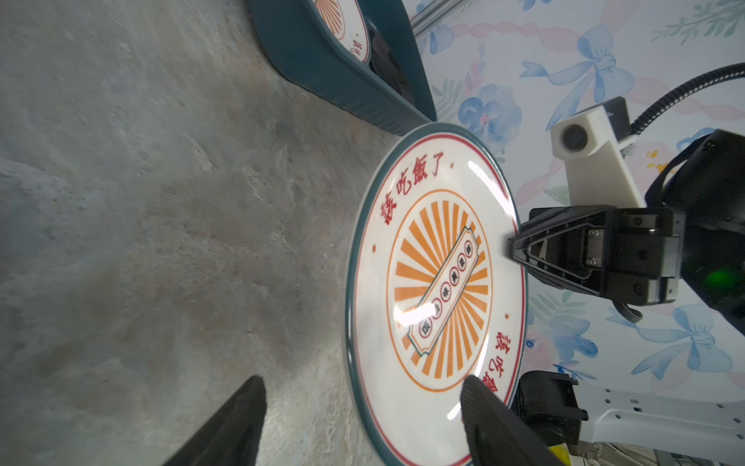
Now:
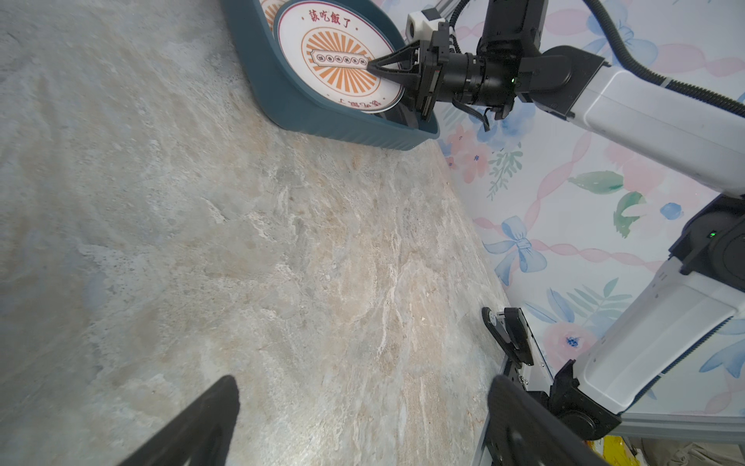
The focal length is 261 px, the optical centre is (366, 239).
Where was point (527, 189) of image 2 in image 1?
hidden
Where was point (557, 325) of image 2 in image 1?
hidden
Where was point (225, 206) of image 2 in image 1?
[214, 151]
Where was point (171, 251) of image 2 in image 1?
[141, 193]
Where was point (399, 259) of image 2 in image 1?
hidden
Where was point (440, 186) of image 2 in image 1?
hidden
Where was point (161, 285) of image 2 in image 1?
[125, 237]
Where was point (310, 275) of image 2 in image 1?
[308, 251]
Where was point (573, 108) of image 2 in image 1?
moved
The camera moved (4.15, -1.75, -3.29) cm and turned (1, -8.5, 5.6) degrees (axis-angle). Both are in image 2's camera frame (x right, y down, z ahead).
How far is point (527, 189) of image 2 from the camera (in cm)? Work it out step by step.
Match in image 1: hidden, so can't triangulate
Depth ≈ 63.7 cm
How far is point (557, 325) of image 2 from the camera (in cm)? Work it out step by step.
Match in image 1: hidden, so can't triangulate
Depth ≈ 66.2 cm
